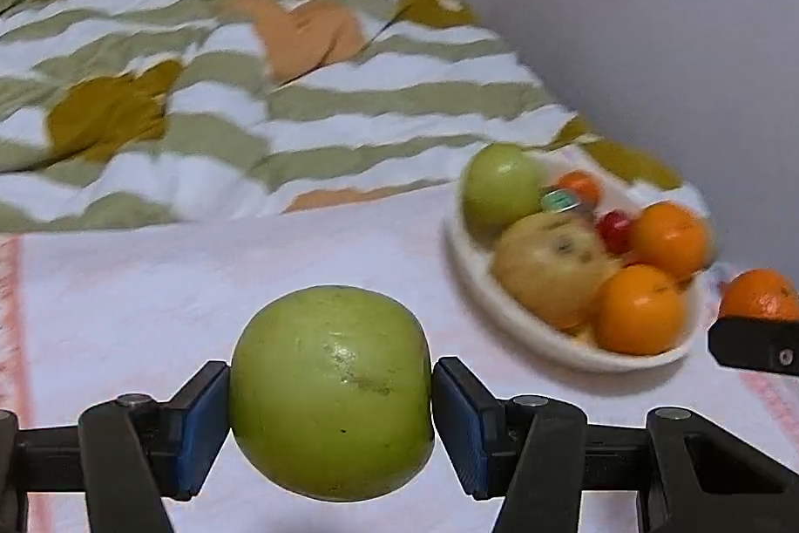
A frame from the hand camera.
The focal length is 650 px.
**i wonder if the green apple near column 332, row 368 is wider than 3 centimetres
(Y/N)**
Y

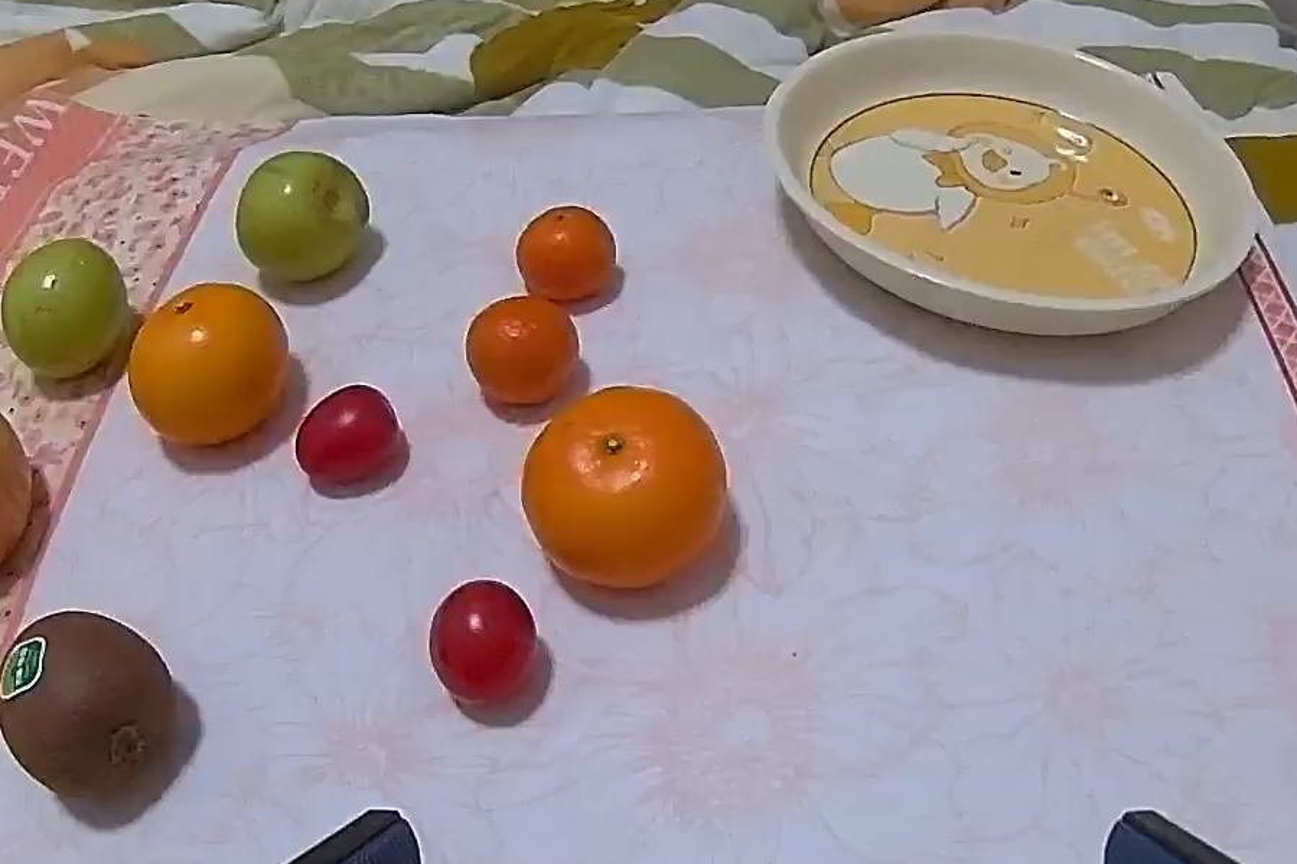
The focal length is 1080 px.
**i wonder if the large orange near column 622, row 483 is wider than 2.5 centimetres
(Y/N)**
Y

